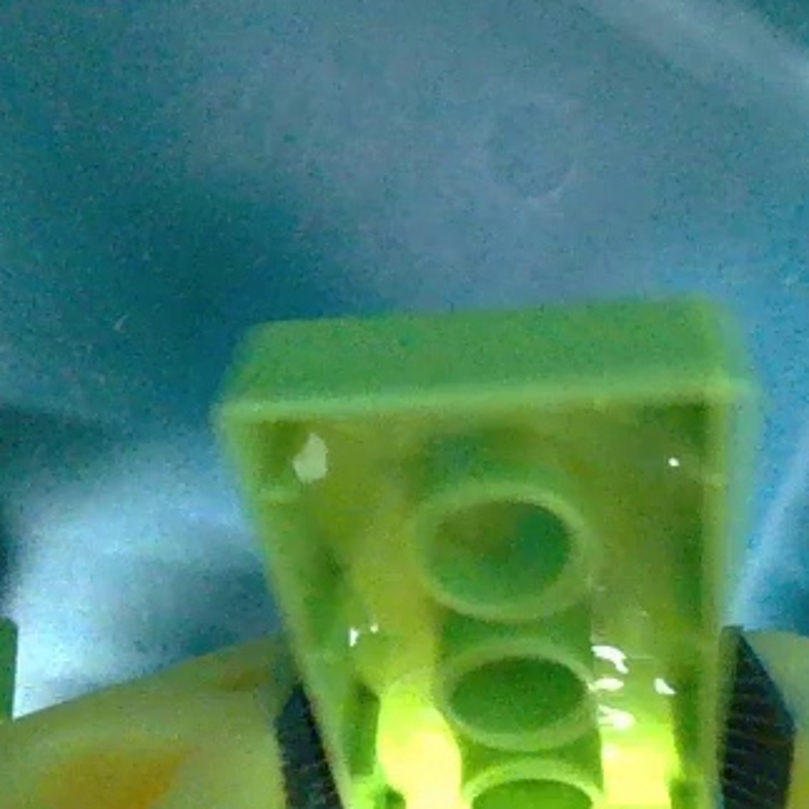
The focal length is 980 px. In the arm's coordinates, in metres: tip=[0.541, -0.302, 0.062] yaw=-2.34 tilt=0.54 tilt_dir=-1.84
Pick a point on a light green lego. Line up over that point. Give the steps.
Light green lego: pixel (499, 549)
Going straight down, the gripper lands at: (536, 679)
Offset right in the picture: about -0.010 m
Offset up in the picture: about 0.021 m
Picture right, in the arm's axes = (cos(yaw), sin(yaw)) = (cos(-2.34), sin(-2.34)) = (-0.696, -0.718)
Picture up, in the arm's axes = (-sin(yaw), cos(yaw)) = (0.718, -0.696)
Move = offset right * picture right + offset up * picture up = -0.010 * (-0.696, -0.718) + 0.021 * (0.718, -0.696) = (0.022, -0.007) m
New position = tip + move = (0.541, -0.302) + (0.022, -0.007) = (0.563, -0.309) m
Length of the move = sqrt(0.022^2 + (-0.007)^2) = 0.023 m
Already lined up (within 0.02 m)? 0.023 >= 0.02, so no
